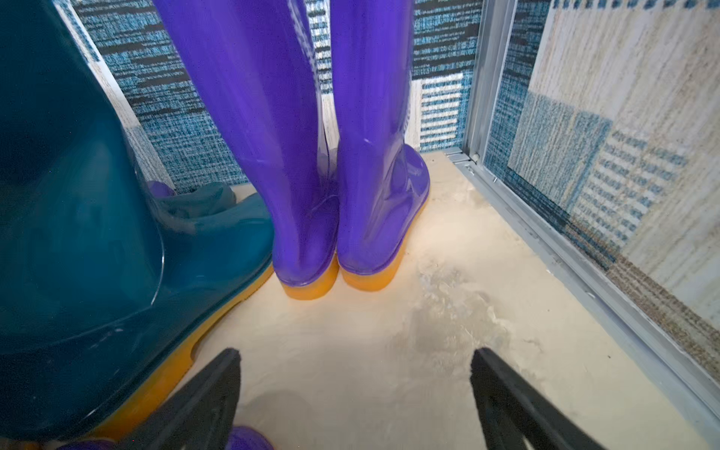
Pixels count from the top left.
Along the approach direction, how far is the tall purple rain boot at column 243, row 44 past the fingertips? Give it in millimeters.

65

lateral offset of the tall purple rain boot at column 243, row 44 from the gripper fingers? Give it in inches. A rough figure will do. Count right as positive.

-2

